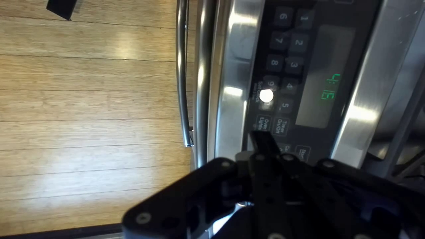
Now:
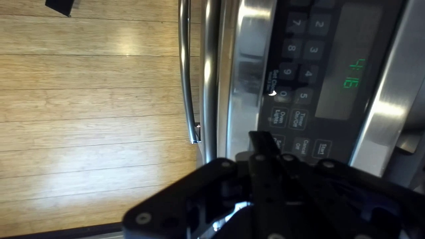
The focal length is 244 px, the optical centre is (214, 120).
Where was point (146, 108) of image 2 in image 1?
[142, 111]
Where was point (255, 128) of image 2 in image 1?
[242, 133]
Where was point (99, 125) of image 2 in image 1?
[95, 127]
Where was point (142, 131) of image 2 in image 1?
[138, 134]
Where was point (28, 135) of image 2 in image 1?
[23, 135]
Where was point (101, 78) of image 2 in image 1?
[98, 80]
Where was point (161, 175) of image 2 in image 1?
[155, 177]
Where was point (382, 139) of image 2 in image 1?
[355, 146]
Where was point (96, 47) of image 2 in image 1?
[95, 50]
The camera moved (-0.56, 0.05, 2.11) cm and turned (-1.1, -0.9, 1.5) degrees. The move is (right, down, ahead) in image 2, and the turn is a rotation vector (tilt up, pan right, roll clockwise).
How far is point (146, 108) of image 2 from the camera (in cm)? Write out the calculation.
Same point in image 1: (142, 111)
Lens distortion: small
Corrected for the turn = (142, 111) rotated by (1.1, 0.9, -1.5) degrees = (146, 108)
Disparity in x = 146 - 146 = 0 px, too small to triangulate
Depth: about 112.2 cm
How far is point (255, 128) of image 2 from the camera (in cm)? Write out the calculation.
Same point in image 1: (242, 133)
Lens distortion: small
Corrected for the turn = (242, 133) rotated by (1.1, 0.9, -1.5) degrees = (246, 128)
Disparity in x = 246 - 255 = -9 px, too small to triangulate
Depth: about 21.9 cm
